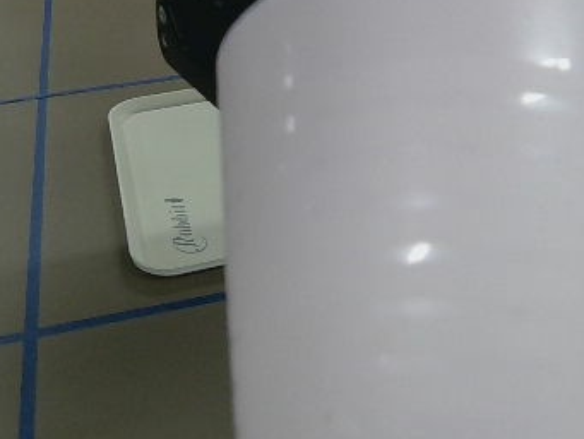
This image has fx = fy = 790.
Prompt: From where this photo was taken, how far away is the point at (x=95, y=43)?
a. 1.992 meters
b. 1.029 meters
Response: b

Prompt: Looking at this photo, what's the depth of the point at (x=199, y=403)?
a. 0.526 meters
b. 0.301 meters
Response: a

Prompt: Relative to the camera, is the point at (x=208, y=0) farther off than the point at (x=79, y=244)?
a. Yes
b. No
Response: b

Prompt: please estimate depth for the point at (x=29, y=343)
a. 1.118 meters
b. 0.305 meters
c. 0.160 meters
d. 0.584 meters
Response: d

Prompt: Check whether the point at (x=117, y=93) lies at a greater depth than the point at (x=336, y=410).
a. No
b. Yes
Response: b

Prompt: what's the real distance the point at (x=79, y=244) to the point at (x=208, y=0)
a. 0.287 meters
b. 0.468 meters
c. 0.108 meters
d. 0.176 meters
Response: b

